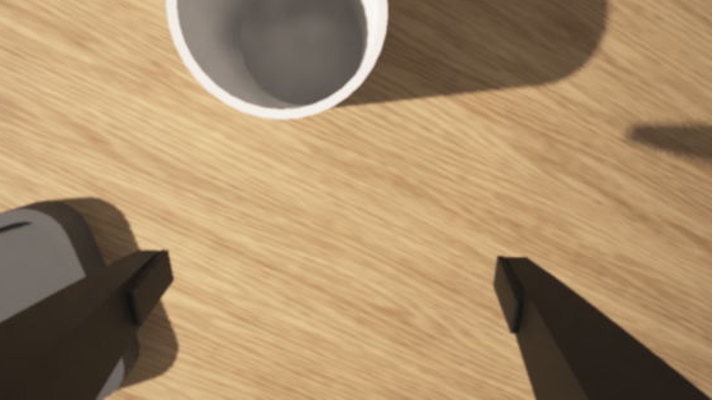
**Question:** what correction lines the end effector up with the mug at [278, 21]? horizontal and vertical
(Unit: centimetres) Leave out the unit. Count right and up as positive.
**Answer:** (-4.3, 4.1)

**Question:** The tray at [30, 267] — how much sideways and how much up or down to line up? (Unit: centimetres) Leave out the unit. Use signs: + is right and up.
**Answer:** (-17.8, -8.2)

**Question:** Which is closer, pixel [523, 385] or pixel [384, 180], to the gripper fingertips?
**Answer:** pixel [384, 180]

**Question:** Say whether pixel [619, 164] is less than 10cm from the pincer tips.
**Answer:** No

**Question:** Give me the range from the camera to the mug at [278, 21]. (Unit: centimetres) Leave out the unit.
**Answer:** 22.6

